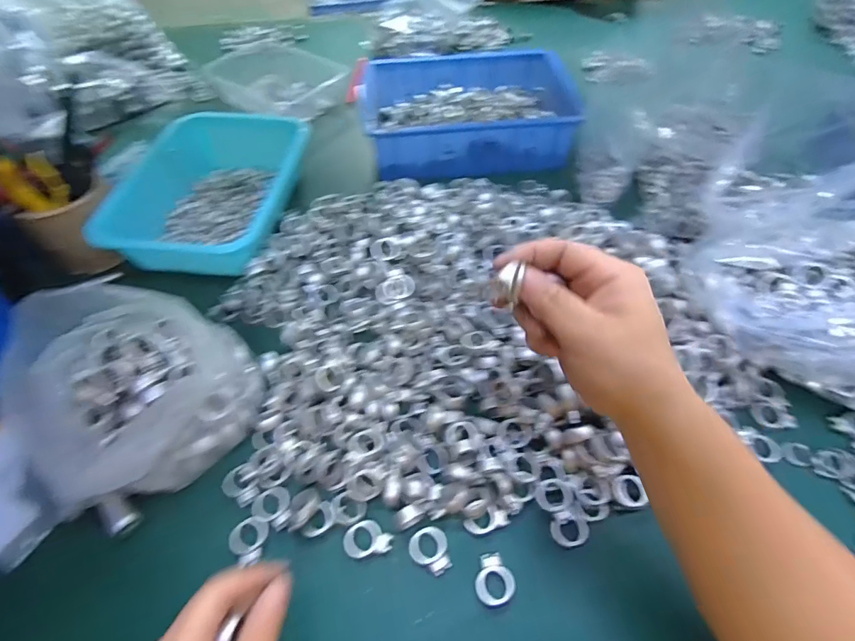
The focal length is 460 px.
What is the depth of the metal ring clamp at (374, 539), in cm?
36.8
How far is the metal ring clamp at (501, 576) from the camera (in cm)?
34.9
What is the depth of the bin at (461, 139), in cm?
69.5
